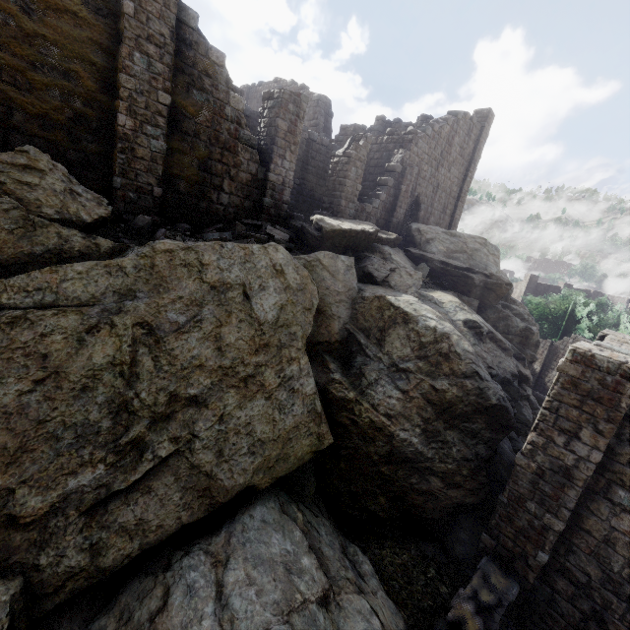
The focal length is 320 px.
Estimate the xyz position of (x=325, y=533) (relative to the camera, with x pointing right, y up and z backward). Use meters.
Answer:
(0.26, -5.53, -7.99)

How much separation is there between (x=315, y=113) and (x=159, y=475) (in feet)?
87.0

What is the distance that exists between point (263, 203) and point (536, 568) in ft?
46.7

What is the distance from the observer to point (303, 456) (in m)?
8.24

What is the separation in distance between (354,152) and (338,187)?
180cm

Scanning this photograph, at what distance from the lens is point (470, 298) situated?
16906mm

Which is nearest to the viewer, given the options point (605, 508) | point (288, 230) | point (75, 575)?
point (75, 575)

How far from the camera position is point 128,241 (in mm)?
8625

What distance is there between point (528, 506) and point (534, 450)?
147cm

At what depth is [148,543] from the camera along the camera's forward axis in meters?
6.12

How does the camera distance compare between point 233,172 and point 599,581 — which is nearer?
point 599,581

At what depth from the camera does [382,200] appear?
19016 mm

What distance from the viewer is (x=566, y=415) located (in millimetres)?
7301

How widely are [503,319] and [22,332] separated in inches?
787

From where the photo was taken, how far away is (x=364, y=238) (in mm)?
13617

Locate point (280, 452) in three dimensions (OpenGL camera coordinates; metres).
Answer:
(-0.87, -3.40, -7.80)

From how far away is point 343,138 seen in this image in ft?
73.5

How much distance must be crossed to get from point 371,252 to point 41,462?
527 inches

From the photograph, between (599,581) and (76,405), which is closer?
(76,405)

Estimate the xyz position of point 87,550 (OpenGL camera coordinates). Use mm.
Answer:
(-4002, -4140, -5531)

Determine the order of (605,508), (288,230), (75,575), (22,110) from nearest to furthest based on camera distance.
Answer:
(75,575), (605,508), (22,110), (288,230)

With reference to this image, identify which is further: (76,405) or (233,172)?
(233,172)

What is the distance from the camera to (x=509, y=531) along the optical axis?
27.0 ft
